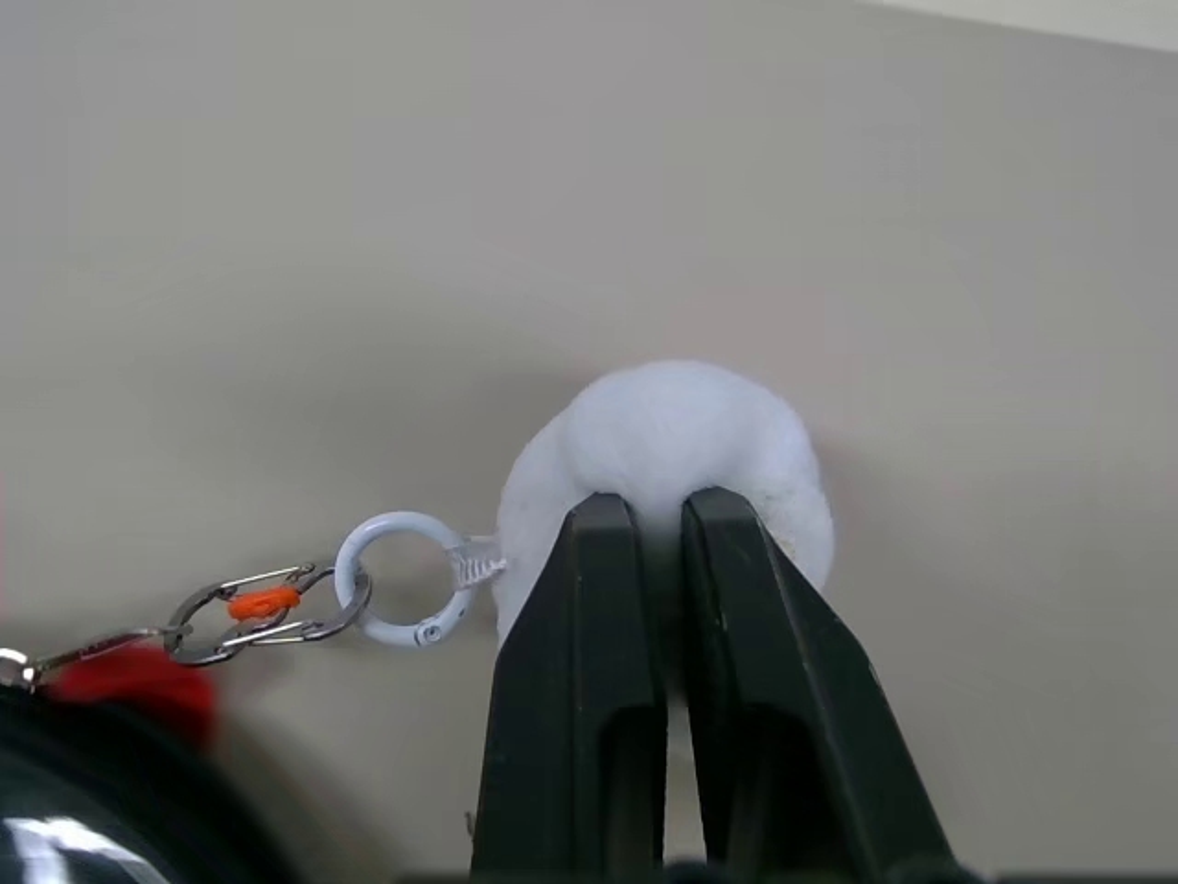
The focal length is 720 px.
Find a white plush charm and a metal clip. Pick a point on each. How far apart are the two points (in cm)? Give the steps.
White plush charm: at (667, 444), depth ≈ 9.2 cm
Metal clip: at (260, 608), depth ≈ 13.3 cm
Difference across the image ≈ 7.6 cm
Depth difference = 13.3 - 9.2 = 4.1 cm
Total distance = √(difference across the image² + depth difference²) = √(7.6² + 4.1²) = 8.6 cm
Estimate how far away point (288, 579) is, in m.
0.14
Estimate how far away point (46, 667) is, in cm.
13.0
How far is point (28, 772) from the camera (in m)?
0.12
